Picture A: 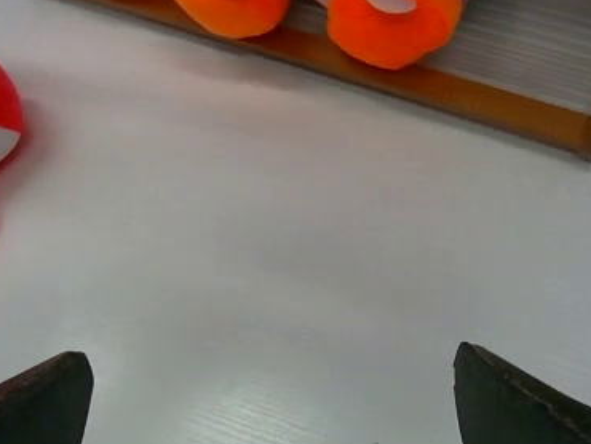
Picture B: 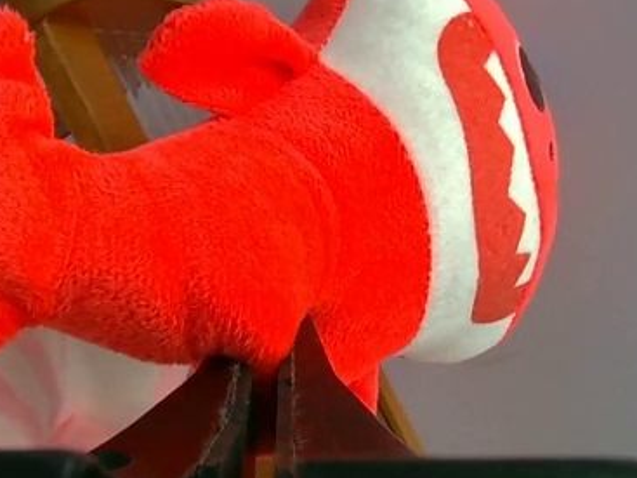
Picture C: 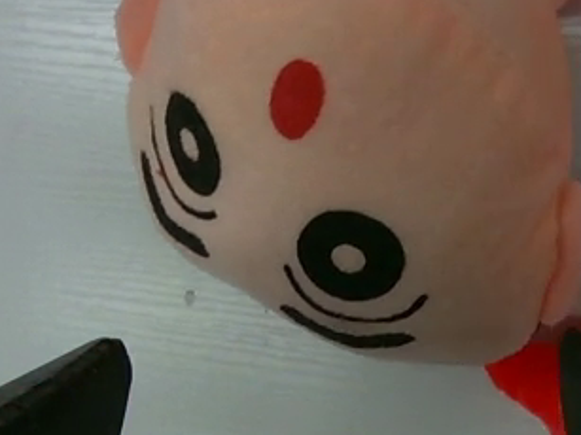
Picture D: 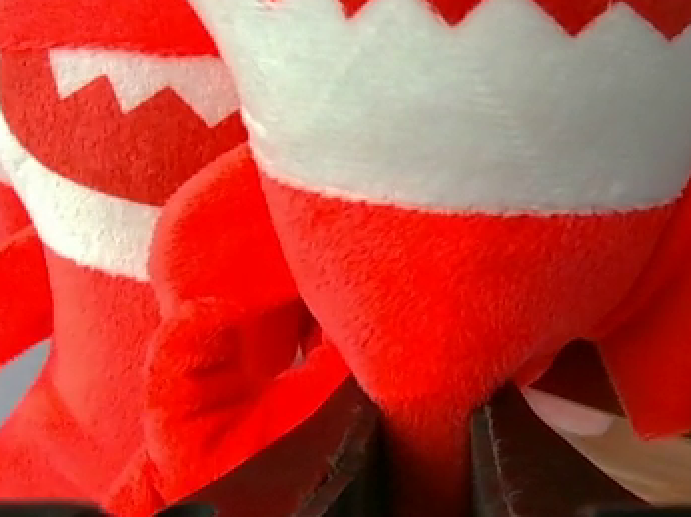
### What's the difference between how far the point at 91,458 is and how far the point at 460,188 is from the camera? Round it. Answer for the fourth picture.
0.10 meters

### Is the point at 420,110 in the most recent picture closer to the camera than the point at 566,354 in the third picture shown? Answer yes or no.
yes

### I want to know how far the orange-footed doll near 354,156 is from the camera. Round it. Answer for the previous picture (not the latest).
0.14 meters

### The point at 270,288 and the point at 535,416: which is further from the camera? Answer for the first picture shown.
the point at 270,288

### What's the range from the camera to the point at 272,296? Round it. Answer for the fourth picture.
0.15 meters

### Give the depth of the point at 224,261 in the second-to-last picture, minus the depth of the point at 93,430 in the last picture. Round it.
-0.03 meters

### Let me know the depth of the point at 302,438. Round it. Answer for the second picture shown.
0.08 meters

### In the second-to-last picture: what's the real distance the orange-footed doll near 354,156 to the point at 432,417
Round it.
0.13 meters

